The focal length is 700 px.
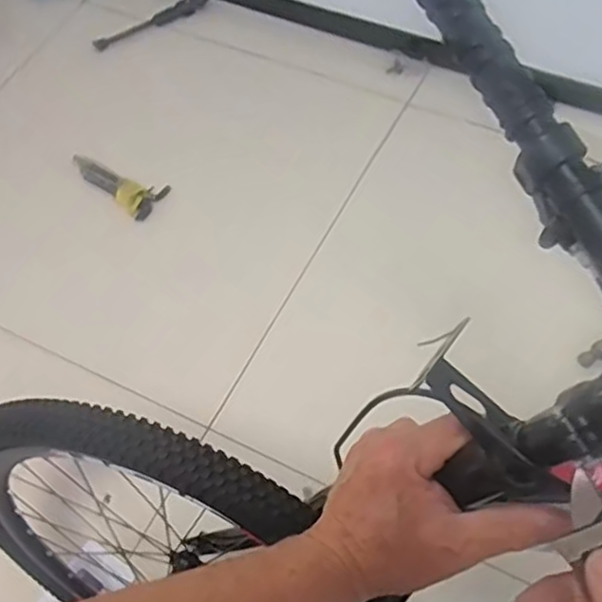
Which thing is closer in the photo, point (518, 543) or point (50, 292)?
point (518, 543)

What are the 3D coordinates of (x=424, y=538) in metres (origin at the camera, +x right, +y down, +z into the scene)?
(0.067, 0.130, 0.373)

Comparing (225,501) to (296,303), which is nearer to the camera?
(225,501)

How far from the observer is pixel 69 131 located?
1392 millimetres

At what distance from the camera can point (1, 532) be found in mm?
737

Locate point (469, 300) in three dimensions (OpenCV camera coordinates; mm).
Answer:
(278, 3, 1189)

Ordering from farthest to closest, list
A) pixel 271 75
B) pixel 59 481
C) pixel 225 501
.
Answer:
1. pixel 271 75
2. pixel 59 481
3. pixel 225 501

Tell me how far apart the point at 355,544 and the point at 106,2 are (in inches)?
61.13

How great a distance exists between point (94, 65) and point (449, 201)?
80.0 centimetres

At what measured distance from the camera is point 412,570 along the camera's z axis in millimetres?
379

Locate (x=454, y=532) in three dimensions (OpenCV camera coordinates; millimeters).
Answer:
(83, 126, 372)

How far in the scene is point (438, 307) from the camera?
46.87 inches

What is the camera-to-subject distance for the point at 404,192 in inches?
52.29

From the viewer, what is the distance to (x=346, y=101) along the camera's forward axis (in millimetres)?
1475

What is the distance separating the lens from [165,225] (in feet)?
4.234

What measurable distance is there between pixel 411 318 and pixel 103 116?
750 mm

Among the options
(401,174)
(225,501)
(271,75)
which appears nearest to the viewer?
(225,501)

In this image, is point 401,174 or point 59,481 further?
point 401,174

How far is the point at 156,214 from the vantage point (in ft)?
4.260

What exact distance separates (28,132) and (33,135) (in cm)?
1.1

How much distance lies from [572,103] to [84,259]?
0.990m

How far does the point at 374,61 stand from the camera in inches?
60.36

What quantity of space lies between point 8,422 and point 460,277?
0.837 metres
